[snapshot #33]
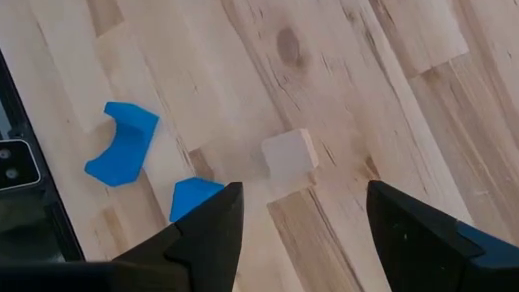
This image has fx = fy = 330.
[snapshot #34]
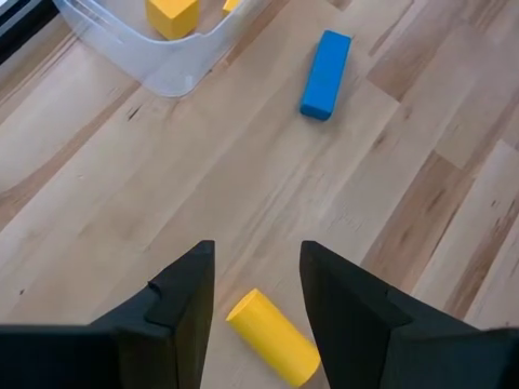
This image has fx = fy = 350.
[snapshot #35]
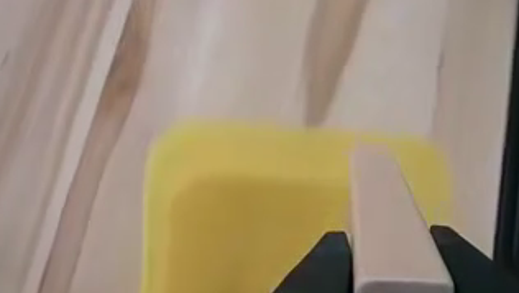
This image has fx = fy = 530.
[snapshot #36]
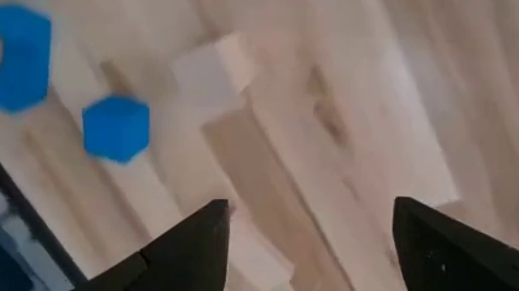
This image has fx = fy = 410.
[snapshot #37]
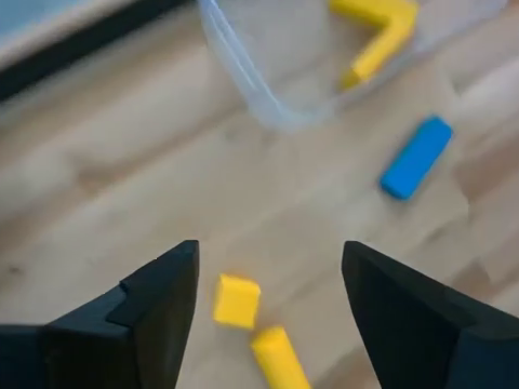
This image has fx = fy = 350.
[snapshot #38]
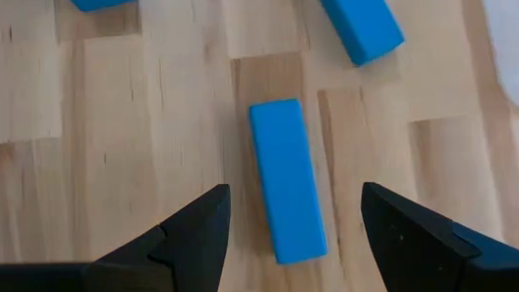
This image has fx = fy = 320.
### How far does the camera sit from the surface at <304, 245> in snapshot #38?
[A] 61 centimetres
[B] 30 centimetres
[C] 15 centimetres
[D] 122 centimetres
[C] 15 centimetres

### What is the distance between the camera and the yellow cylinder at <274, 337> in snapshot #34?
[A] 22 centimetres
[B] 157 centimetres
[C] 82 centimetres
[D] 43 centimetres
[A] 22 centimetres

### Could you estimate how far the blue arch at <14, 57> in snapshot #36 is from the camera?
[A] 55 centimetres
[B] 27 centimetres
[B] 27 centimetres

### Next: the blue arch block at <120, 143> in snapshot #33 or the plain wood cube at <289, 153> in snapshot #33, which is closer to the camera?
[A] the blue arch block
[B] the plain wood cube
[B] the plain wood cube

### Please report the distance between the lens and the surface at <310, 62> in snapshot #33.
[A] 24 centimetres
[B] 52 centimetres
[A] 24 centimetres

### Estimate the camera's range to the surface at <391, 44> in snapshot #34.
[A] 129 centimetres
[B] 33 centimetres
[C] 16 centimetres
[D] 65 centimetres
[B] 33 centimetres

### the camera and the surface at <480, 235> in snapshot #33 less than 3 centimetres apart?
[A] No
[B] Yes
[A] No

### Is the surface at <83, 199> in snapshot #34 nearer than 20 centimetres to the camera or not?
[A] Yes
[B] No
[B] No

